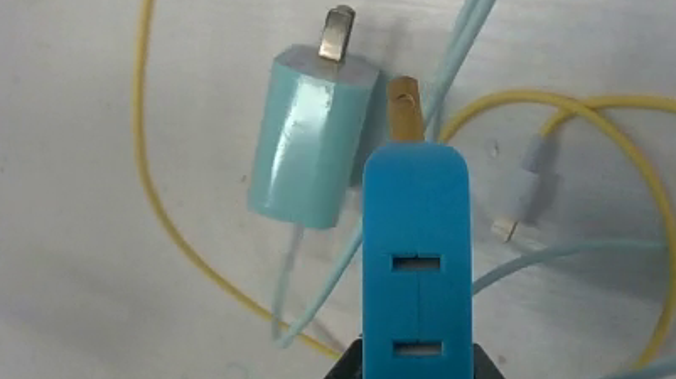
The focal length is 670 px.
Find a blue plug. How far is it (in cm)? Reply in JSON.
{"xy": [415, 285], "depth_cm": 9.7}
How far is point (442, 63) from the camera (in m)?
0.192
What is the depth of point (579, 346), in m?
0.195
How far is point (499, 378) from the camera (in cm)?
11.8
